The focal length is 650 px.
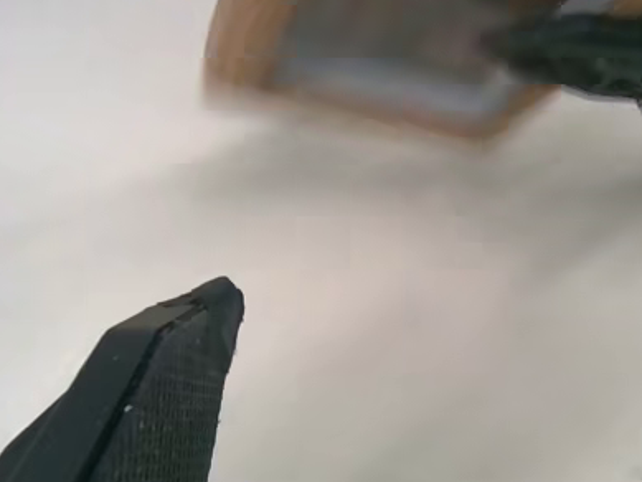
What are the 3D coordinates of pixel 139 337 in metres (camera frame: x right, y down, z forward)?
(-0.021, 0.011, 0.077)

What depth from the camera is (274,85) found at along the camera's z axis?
0.744 feet

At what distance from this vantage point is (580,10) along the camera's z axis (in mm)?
200

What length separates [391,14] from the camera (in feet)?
0.675

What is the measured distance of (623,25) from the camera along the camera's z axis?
19.4 centimetres

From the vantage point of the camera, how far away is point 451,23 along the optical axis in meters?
0.213

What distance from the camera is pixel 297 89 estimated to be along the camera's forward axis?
0.232 m

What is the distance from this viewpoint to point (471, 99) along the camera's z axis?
256 mm

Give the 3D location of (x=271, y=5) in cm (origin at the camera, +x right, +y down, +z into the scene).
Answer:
(-1.4, -6.9, 19.3)

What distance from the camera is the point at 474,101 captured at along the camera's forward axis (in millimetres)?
257

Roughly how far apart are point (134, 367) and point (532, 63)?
6.90 inches

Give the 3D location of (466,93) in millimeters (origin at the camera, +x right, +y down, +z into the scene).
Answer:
(57, -58, 252)

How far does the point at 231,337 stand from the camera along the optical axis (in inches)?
4.17
